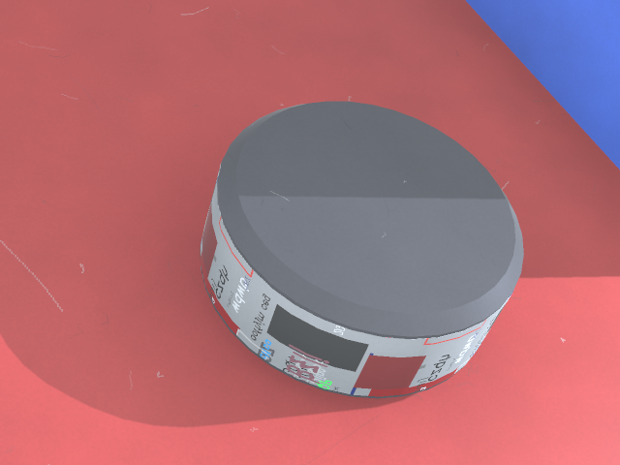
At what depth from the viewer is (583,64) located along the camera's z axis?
367 mm

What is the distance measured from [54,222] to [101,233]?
1.3cm

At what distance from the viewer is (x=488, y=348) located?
28.9 centimetres

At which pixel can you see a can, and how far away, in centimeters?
(357, 248), 25.3 centimeters

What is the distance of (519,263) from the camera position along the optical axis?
10.58 inches

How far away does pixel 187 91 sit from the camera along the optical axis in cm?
33.2

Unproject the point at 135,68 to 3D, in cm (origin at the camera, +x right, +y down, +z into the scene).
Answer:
(-5.8, -5.4, 33.4)

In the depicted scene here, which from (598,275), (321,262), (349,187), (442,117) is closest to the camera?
(321,262)

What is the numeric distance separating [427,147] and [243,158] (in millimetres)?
56

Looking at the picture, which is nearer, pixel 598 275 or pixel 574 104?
pixel 598 275

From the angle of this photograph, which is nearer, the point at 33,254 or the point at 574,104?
the point at 33,254

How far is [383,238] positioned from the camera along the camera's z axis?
25.8 cm

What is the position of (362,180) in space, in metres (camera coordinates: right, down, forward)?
(0.014, -0.014, 0.271)

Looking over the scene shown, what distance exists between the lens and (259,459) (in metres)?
0.25

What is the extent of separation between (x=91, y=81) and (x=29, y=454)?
13.5 centimetres

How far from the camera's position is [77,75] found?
0.32 metres

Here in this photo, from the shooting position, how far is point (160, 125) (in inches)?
12.52

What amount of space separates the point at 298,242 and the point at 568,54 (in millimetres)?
171
